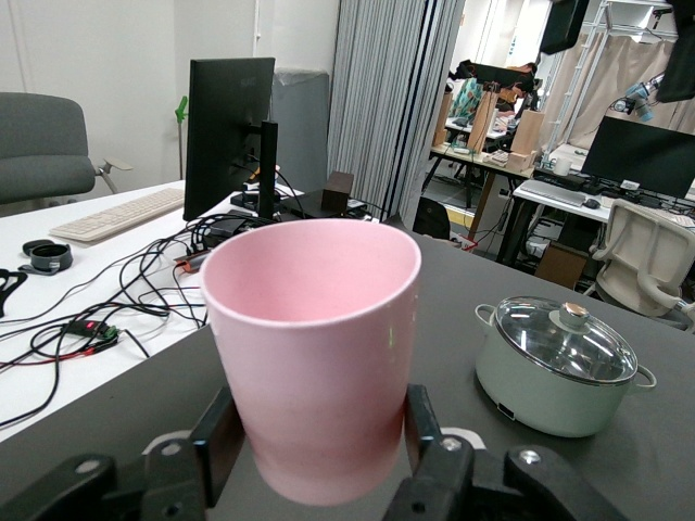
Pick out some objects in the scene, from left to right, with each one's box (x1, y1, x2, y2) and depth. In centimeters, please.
1. gray office chair: [0, 92, 132, 204]; 180.0 cm
2. white keyboard: [49, 188, 185, 242]; 107.7 cm
3. black computer monitor: [184, 58, 276, 220]; 90.7 cm
4. brown cardboard box: [321, 170, 354, 214]; 130.3 cm
5. gray curtain: [328, 0, 464, 226]; 233.2 cm
6. brown cardboard box: [506, 151, 536, 173]; 252.6 cm
7. white keyboard: [521, 180, 585, 207]; 223.3 cm
8. black computer monitor: [582, 116, 695, 199]; 225.1 cm
9. beige office chair: [584, 200, 695, 332]; 180.1 cm

